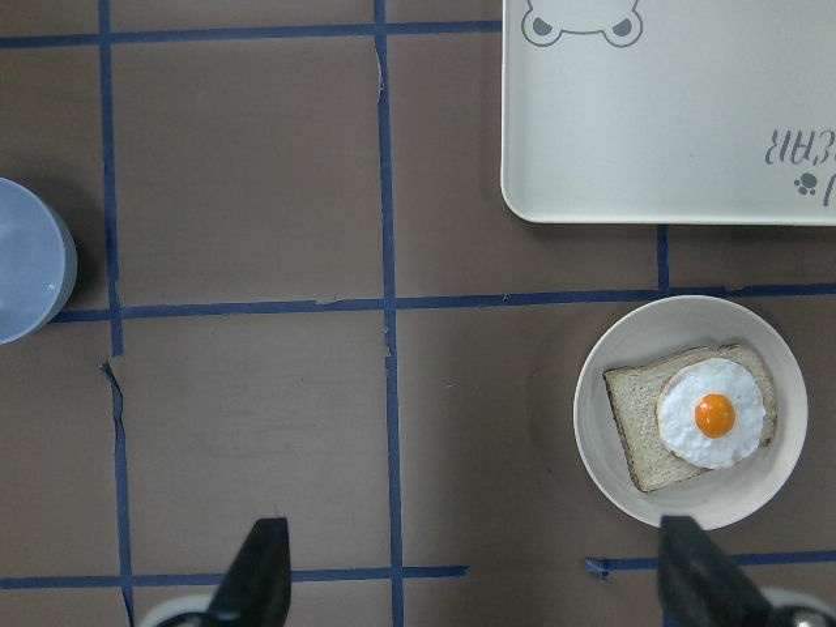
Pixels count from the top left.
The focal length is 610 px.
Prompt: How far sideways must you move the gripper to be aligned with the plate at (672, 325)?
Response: 20.0 centimeters right, roughly.

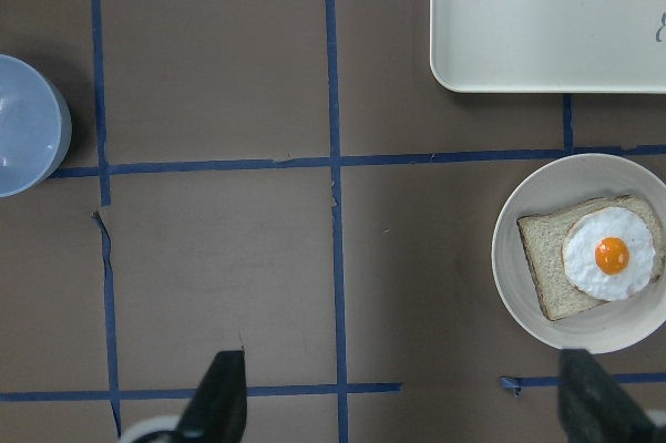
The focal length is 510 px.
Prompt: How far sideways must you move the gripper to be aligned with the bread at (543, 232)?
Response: 16.9 centimeters right, roughly.

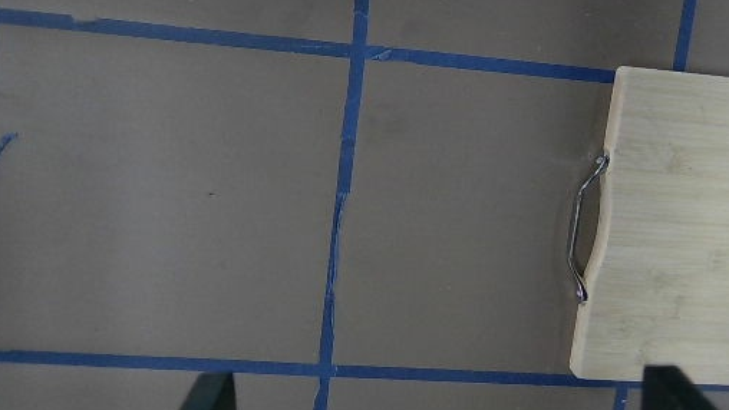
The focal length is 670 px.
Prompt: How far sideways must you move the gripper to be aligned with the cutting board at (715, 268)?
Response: 23.5 centimeters right, roughly.

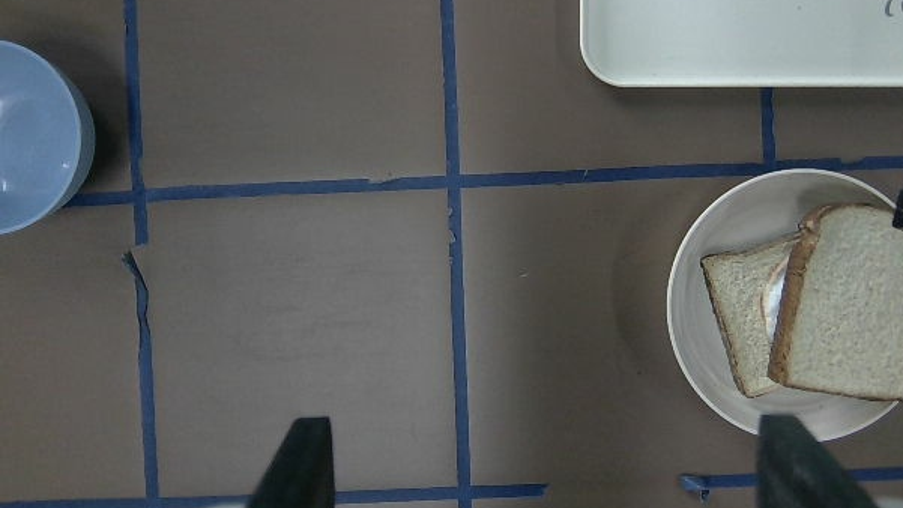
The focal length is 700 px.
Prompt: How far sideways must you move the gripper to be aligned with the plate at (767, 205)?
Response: 19.5 centimeters right, roughly.

